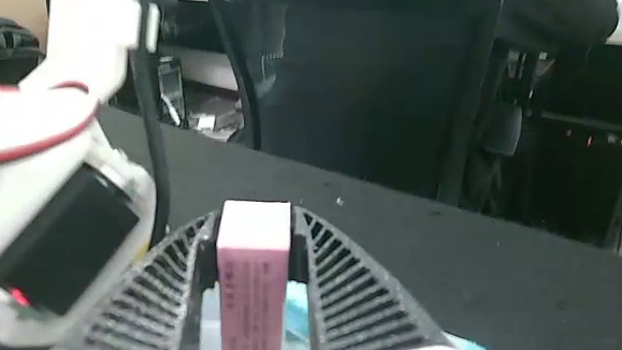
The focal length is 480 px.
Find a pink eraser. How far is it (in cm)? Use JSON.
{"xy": [251, 319], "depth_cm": 12.9}
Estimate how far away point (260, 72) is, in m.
0.83
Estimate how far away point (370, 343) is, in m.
0.08
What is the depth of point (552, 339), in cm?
30.8
